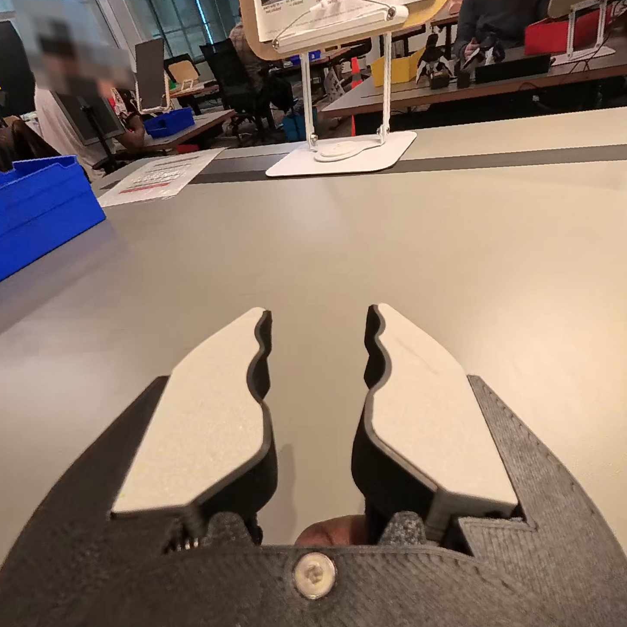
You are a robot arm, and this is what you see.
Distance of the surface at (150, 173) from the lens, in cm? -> Looks like 80.9 cm.
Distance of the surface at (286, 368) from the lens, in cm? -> Looks like 25.5 cm.
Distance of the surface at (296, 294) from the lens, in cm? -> Looks like 32.4 cm.
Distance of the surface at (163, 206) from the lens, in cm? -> Looks like 61.3 cm.
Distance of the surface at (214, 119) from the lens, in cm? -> Looks like 257.6 cm.
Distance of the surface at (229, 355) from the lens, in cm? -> Looks like 10.0 cm.
